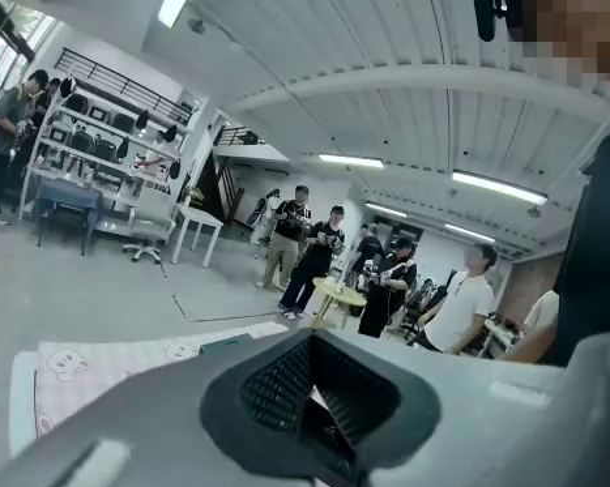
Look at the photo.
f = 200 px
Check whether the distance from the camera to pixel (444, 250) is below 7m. yep
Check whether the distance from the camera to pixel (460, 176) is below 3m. yep
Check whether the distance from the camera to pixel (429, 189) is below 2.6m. nope
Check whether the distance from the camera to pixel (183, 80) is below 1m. nope
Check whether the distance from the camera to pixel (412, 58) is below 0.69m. nope
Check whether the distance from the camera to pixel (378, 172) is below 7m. yep
